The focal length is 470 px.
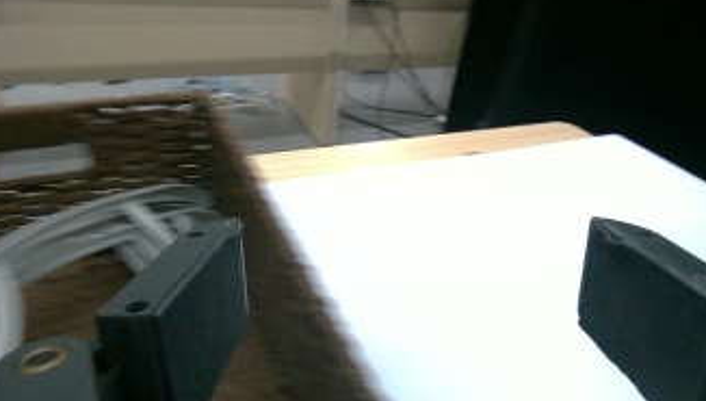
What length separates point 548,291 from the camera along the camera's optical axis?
39.2 cm

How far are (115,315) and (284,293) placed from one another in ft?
0.60

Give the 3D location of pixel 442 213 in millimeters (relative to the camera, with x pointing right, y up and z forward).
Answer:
(92, -13, 475)

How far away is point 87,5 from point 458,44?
129.8 centimetres

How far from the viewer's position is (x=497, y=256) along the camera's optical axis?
0.42m

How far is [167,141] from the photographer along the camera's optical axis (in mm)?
368

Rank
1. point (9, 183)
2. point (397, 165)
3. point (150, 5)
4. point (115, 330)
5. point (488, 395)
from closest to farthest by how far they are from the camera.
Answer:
point (115, 330)
point (488, 395)
point (9, 183)
point (397, 165)
point (150, 5)

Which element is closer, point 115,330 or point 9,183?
point 115,330

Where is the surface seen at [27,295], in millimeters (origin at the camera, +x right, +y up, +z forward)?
(-223, -66, 328)

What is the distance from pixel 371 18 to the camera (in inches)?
67.98

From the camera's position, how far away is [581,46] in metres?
1.27

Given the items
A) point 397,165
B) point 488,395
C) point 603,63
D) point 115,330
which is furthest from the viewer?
point 603,63

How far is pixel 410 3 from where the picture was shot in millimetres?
1739

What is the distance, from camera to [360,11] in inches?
66.92

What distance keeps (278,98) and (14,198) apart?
2050 millimetres

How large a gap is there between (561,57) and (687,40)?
1.225 feet

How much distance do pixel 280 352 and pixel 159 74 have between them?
1572 millimetres

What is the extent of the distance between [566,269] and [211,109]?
331 millimetres

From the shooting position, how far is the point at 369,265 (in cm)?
39.9

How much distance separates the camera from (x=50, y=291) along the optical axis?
1.094ft

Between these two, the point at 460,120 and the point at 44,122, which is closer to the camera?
the point at 44,122

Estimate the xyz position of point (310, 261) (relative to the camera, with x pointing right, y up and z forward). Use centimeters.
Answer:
(-3.5, -5.1, 39.8)

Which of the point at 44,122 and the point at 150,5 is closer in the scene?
the point at 44,122
